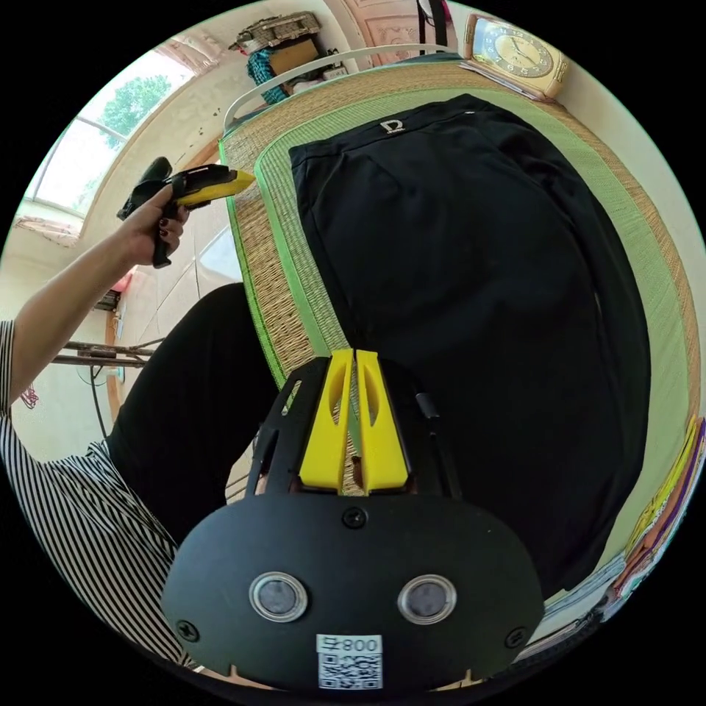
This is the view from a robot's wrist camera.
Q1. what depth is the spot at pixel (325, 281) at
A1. 7.3 inches.

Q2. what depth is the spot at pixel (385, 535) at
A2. 1.6 inches.

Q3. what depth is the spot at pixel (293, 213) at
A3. 7.9 inches.

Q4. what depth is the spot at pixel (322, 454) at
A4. 2.6 inches.

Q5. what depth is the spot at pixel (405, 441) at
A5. 2.8 inches.

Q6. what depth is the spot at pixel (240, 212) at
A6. 8.9 inches.

